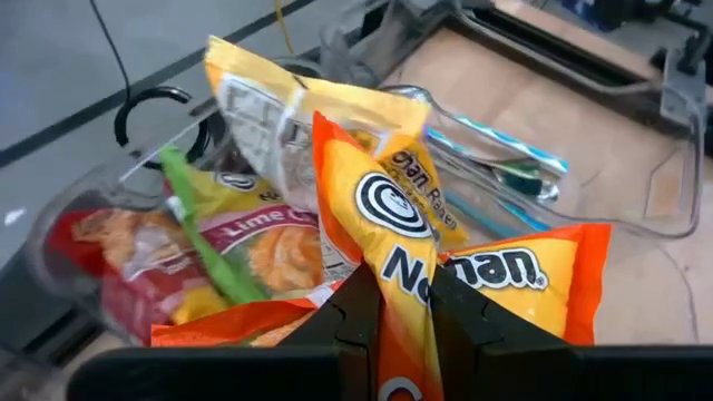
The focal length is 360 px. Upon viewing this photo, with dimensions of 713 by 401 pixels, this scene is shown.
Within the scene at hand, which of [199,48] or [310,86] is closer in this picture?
[310,86]

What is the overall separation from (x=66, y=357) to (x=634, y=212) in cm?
45.7

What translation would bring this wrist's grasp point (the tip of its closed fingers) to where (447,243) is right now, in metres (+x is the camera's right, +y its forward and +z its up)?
(0.041, 0.102, -0.004)

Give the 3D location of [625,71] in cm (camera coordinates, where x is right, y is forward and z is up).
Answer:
(34.2, 45.8, 17.0)

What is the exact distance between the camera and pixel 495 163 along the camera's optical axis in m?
0.334

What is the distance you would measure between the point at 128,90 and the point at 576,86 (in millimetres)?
1627

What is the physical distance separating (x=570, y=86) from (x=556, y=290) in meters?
0.422

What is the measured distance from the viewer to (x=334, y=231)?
0.355 feet

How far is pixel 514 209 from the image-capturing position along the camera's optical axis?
315 millimetres

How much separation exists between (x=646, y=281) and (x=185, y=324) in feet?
1.152

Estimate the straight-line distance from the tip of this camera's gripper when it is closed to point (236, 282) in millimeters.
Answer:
64

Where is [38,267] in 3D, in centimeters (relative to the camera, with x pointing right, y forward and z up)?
(-11.3, 12.6, -2.2)

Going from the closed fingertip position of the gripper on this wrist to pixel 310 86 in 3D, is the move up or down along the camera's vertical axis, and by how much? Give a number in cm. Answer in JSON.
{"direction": "up", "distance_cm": 6.9}

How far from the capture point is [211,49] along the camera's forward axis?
179mm

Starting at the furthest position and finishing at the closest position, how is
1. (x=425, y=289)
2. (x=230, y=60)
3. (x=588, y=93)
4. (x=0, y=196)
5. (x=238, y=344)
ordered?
1. (x=0, y=196)
2. (x=588, y=93)
3. (x=230, y=60)
4. (x=238, y=344)
5. (x=425, y=289)

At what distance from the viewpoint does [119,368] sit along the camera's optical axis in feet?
0.115

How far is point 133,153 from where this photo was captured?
0.553 ft

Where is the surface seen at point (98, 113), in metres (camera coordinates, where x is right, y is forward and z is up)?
(-1.002, 1.371, 0.350)

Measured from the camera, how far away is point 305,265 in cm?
15.1

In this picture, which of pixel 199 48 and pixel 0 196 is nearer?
pixel 0 196

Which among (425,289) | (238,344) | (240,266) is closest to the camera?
(425,289)

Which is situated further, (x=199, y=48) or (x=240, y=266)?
(x=199, y=48)

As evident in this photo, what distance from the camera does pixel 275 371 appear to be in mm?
35

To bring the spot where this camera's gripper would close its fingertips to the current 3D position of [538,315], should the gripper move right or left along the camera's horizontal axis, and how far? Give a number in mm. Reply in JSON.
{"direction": "right", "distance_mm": 44}

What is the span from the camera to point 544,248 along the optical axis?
117mm

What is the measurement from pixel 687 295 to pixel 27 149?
67.53 inches

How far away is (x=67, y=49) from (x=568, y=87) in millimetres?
1932
